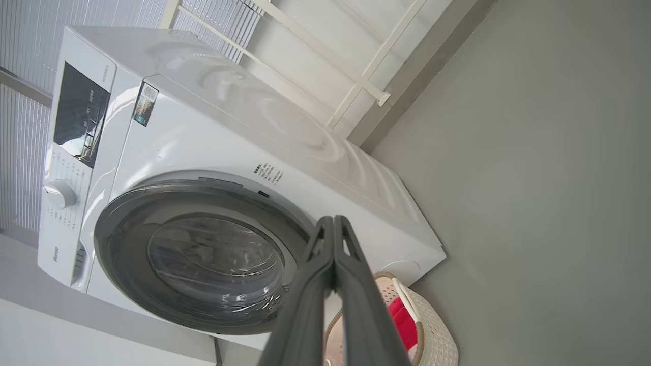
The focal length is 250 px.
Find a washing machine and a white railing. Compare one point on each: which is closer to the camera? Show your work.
Washing machine: pixel (197, 172), depth ≈ 43.0 cm
White railing: pixel (383, 98), depth ≈ 114.3 cm
Comparison: 43.0 < 114.3
Answer: washing machine
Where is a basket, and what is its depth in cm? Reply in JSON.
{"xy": [437, 352], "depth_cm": 39.6}
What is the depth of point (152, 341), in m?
1.376
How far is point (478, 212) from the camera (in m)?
0.566
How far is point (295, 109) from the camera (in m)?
0.720
